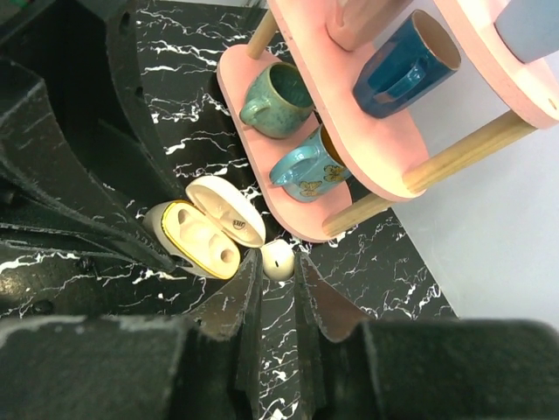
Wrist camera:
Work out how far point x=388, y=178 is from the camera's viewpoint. Maybe 16.6 inches.
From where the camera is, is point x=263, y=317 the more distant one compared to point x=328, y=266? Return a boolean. false
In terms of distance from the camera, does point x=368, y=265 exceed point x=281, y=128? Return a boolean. true
